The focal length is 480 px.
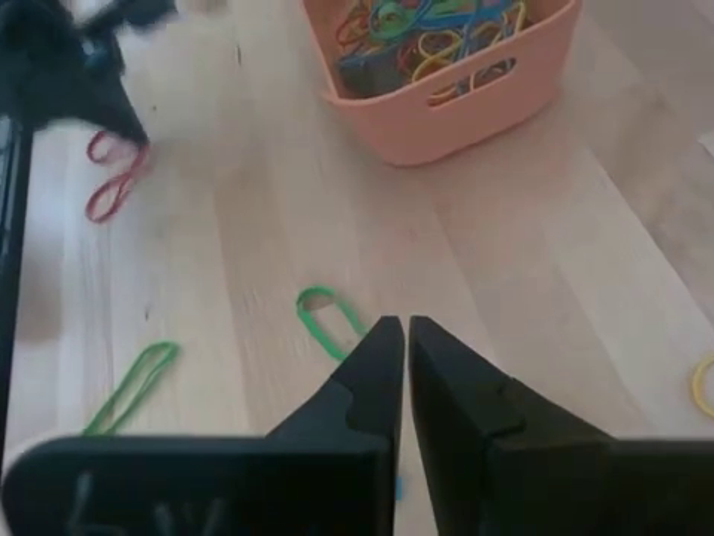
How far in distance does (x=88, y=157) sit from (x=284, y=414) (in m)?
0.310

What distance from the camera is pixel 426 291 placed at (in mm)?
271

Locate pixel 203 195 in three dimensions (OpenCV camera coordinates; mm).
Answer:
(-115, -54, 360)

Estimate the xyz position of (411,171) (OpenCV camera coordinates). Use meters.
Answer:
(0.034, -0.061, 0.307)

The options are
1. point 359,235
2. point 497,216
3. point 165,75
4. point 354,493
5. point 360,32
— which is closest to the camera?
point 354,493

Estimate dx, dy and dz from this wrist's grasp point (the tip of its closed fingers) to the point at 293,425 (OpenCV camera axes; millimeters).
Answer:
(-18, 2, -47)

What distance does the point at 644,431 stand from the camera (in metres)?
0.211

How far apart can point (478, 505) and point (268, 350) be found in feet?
0.765

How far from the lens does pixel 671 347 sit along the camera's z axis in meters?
0.221

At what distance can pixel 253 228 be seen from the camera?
1.084 feet

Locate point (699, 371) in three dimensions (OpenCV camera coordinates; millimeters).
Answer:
(152, 46, 214)

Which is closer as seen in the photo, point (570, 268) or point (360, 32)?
point (570, 268)

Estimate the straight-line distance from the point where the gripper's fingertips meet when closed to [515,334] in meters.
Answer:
0.154

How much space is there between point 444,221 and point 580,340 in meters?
0.099

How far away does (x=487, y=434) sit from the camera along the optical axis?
6.2 cm

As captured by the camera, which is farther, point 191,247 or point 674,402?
point 191,247

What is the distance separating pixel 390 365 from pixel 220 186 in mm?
305

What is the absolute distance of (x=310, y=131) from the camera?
0.350 m

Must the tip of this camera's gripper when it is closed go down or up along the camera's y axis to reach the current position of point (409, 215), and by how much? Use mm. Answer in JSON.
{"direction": "up", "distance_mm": 50}

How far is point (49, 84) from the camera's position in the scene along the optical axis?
0.971 ft

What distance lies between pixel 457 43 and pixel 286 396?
0.237 m

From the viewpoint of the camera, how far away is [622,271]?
24.2 centimetres

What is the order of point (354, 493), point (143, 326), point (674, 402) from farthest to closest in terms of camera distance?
point (143, 326), point (674, 402), point (354, 493)

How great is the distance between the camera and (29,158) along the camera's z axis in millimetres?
460

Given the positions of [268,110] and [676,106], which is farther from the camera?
[268,110]

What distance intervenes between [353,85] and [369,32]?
0.045 metres

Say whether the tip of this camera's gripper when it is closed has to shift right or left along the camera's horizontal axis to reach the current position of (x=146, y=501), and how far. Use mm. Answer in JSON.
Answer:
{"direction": "left", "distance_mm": 25}
